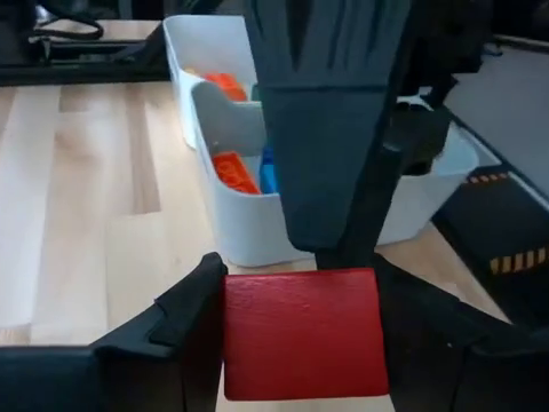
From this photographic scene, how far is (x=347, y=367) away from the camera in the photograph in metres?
0.081

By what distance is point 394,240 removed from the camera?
11.94 inches

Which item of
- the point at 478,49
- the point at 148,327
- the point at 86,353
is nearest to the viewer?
the point at 86,353

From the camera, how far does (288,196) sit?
81 millimetres

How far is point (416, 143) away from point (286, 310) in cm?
9.0

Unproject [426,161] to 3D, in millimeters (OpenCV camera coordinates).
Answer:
(68, -20, 170)

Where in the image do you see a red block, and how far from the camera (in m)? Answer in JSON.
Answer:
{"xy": [307, 333], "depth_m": 0.082}

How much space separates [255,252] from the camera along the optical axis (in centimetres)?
26.1

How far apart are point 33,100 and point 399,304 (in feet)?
1.422

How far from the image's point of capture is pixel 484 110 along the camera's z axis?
223.0 cm

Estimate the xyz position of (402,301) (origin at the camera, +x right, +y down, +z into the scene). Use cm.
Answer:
(2.7, 2.0, 7.9)

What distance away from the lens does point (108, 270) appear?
25.5 cm

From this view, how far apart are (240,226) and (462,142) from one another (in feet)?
0.579

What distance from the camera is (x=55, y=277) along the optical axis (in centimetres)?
24.5

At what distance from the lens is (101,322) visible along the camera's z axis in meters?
0.228

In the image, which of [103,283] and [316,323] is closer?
[316,323]

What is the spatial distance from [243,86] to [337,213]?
0.392 m

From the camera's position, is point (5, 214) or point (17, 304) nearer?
point (17, 304)
